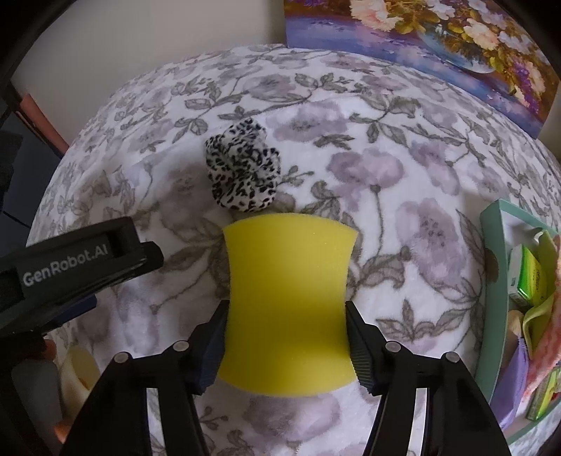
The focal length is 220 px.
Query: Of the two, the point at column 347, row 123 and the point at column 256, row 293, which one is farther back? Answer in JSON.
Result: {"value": "point at column 347, row 123"}
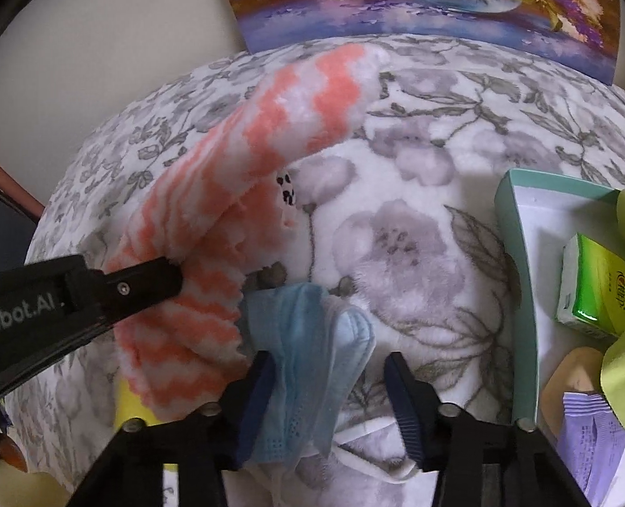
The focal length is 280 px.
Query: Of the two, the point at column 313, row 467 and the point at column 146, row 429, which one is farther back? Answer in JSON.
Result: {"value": "point at column 313, row 467"}
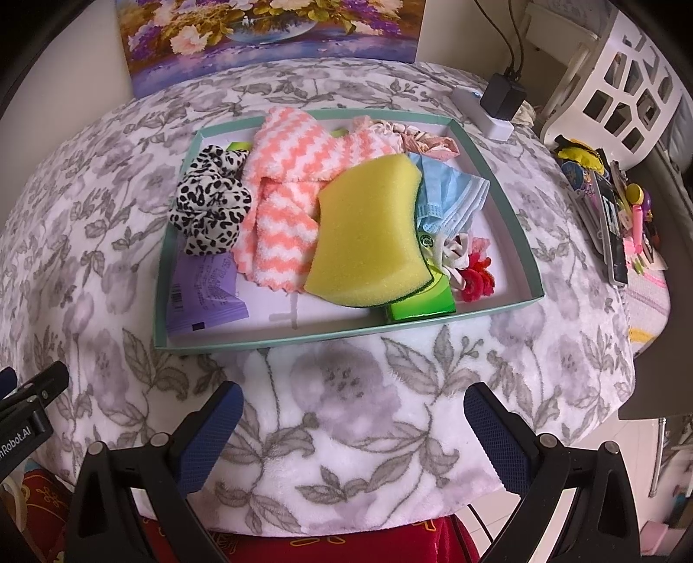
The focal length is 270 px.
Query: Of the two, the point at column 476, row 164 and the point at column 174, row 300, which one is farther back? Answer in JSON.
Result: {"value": "point at column 476, row 164"}
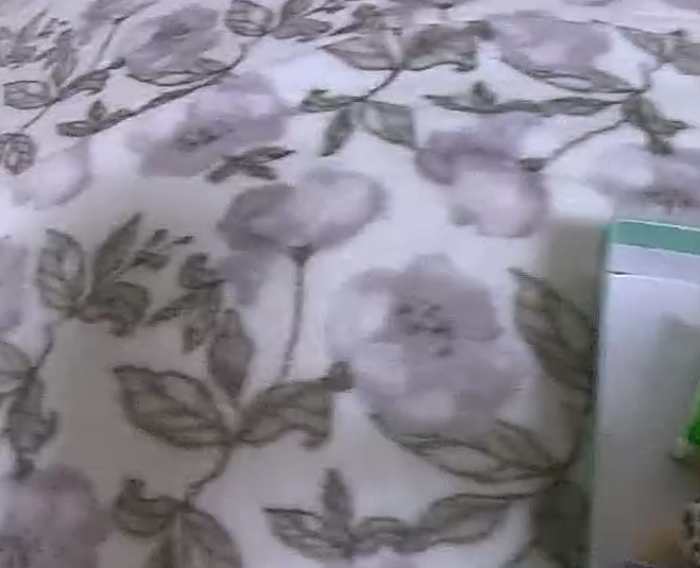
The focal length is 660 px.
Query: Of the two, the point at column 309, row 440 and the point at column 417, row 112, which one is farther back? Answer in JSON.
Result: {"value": "point at column 417, row 112"}
